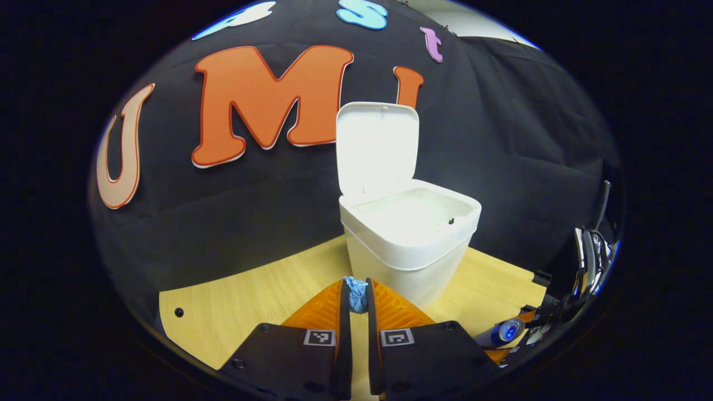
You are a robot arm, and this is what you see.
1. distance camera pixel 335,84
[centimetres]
around 33.9 cm
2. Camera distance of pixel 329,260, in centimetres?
around 51.3 cm
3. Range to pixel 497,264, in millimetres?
around 402 mm
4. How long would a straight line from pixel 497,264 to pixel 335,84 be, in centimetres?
around 74.3 cm
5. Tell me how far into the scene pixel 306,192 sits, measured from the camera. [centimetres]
around 45.1 cm
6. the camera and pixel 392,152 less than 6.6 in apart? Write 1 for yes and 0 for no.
0
